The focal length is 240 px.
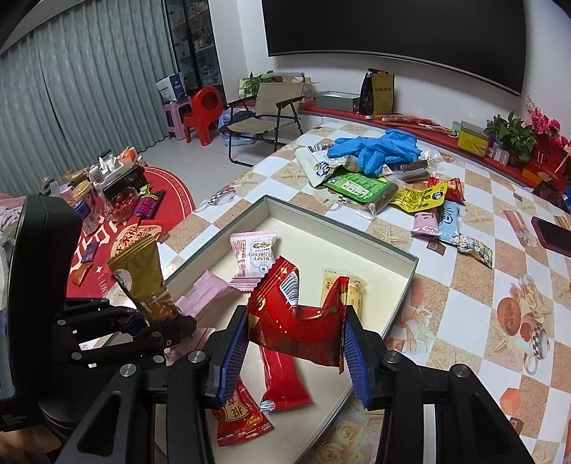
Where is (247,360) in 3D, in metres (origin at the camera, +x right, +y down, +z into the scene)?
(-0.031, 0.102, 0.171)

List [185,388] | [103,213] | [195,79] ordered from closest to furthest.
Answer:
[185,388]
[103,213]
[195,79]

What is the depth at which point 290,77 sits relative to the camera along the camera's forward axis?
129.4cm

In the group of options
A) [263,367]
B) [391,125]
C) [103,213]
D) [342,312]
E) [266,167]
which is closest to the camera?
[342,312]

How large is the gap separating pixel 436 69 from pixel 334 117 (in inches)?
27.18

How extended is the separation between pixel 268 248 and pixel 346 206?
0.123m

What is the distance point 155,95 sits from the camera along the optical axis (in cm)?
190.1

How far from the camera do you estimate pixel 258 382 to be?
157 mm

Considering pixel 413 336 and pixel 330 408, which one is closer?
pixel 330 408

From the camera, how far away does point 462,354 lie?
0.143 metres

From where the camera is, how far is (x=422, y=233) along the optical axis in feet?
0.778

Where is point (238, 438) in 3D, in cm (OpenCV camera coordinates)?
(-3.5, 14.4, 12.0)

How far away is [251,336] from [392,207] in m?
0.250

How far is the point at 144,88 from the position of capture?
1.769 metres

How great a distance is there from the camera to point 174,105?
6.097ft

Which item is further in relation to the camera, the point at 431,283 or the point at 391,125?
the point at 391,125

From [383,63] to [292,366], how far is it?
1.535 meters

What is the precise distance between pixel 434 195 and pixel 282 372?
0.885 ft

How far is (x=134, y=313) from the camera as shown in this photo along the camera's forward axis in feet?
0.508

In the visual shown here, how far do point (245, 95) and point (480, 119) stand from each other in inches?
67.32

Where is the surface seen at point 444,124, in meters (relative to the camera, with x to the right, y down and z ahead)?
(0.900, -0.642, 1.054)

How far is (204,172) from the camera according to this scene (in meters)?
1.506

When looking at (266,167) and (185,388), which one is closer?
(185,388)
